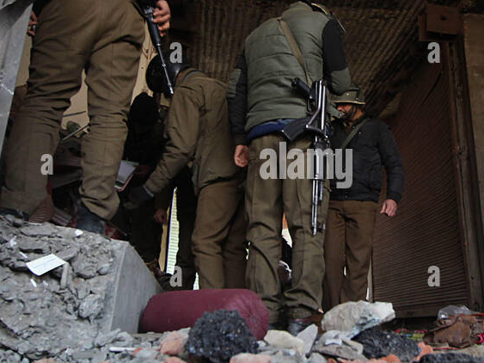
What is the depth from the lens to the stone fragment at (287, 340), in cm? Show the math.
Edge pixels: (263, 340), (318, 333)
Real span across the line of sight ~ 19.8 cm
Span in the image = sqrt((318 - 263)**2 + (340 - 333)**2) = 55 px
Focal length ~ 500 px
Depth = focal length * real span / span in the image = 500 * 19.8 / 55 = 180.0 cm
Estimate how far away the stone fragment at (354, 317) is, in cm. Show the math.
Edge pixels: (324, 332), (390, 303)
Real span across the line of sight ~ 30.3 cm
Span in the image = sqrt((390 - 324)**2 + (332 - 303)**2) = 72 px
Depth = focal length * real span / span in the image = 500 * 30.3 / 72 = 210.4 cm
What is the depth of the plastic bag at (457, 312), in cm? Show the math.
Edge pixels: (436, 316), (470, 309)
Real span across the line of sight ~ 26.8 cm
Span in the image = sqrt((470 - 436)**2 + (316 - 309)**2) = 35 px
Depth = focal length * real span / span in the image = 500 * 26.8 / 35 = 382.9 cm
